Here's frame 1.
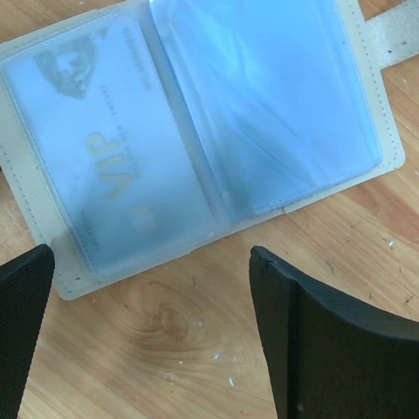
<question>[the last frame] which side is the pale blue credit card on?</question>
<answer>left</answer>
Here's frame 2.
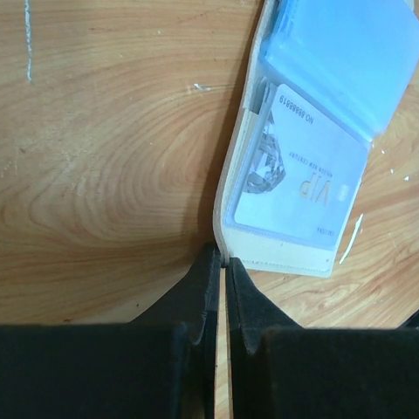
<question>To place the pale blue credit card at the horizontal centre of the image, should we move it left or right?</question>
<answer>left</answer>
